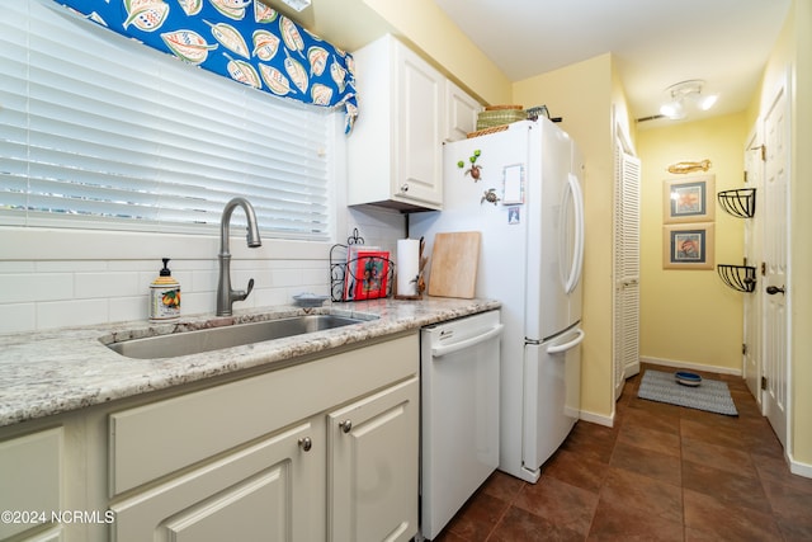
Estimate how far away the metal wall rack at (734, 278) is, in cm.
336.7
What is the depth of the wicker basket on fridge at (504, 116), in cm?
210.7
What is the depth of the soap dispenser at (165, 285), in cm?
117.8
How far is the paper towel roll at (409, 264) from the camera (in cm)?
186.1
